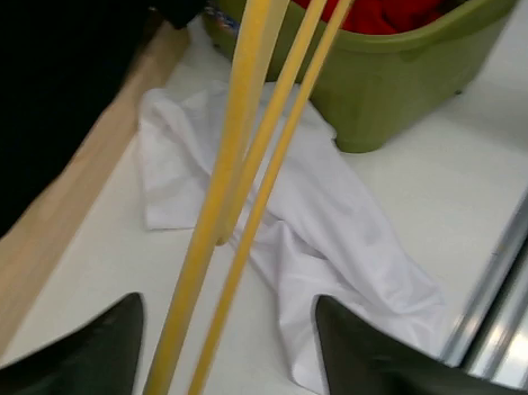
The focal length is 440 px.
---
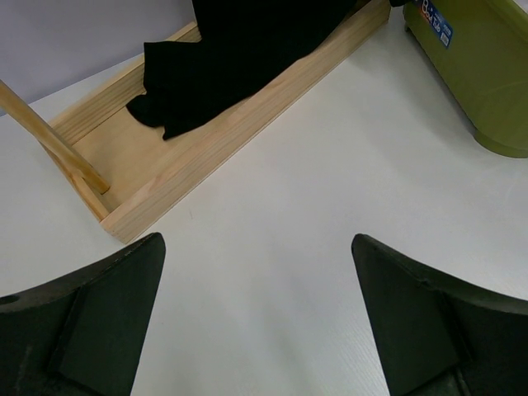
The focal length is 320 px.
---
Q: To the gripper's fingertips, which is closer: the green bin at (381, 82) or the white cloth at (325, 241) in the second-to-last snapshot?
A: the white cloth
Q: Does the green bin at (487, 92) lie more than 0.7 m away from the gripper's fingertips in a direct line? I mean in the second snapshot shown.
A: no
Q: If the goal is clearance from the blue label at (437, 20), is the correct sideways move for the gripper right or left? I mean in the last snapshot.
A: left
